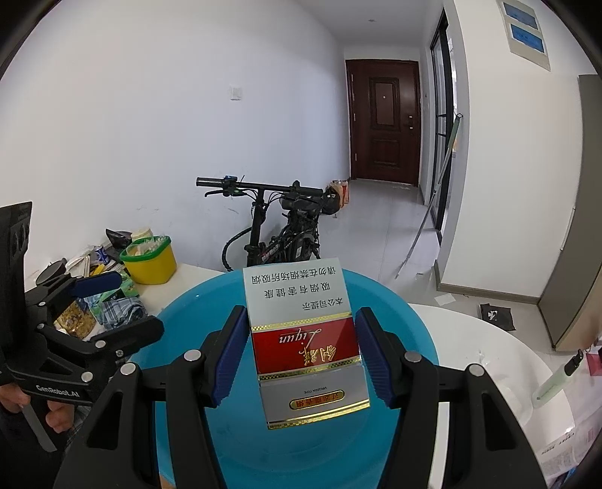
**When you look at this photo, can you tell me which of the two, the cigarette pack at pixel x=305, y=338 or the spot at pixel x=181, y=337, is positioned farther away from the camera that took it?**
The spot at pixel x=181, y=337.

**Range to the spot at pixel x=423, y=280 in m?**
1.55 m.

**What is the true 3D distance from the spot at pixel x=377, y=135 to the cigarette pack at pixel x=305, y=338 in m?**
3.99 m.

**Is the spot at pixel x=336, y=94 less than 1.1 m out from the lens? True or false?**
False.

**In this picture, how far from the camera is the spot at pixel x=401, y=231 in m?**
2.23 m.

